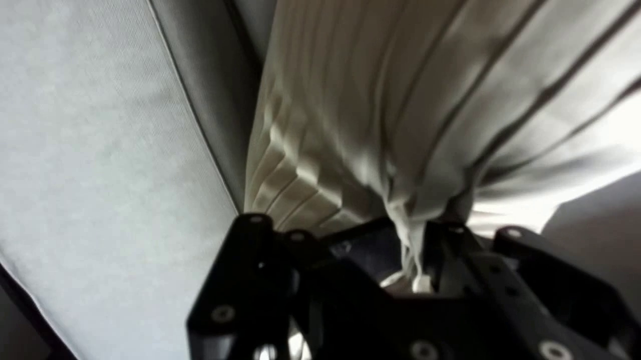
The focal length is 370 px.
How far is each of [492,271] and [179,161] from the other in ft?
0.85

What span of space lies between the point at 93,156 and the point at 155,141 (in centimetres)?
5.8

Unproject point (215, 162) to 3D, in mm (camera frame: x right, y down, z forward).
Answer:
(-87, -15, 295)

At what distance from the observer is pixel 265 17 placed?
29.7 cm

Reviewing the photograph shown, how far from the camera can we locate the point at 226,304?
0.09 meters

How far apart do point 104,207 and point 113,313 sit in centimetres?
12.2

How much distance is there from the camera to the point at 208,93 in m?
0.28

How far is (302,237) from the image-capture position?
0.12 meters

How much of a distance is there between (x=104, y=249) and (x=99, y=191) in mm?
63

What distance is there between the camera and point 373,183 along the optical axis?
152mm

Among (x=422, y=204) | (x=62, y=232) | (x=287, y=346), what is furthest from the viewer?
(x=62, y=232)

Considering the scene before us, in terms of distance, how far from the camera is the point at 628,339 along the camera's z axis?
89 millimetres

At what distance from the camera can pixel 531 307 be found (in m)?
0.08

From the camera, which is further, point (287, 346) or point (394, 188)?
point (394, 188)

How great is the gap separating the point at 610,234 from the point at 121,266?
0.49 m

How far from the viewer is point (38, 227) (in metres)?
0.34

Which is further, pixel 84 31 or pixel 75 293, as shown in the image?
pixel 75 293

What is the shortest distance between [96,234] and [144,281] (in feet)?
0.20

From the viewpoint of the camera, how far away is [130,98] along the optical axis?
27.7 cm

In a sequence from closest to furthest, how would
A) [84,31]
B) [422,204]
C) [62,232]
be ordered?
[422,204] < [84,31] < [62,232]

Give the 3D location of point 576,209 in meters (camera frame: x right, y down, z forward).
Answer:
(0.252, 0.029, 0.366)

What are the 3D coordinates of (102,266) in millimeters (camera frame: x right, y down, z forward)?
(-212, 82, 353)
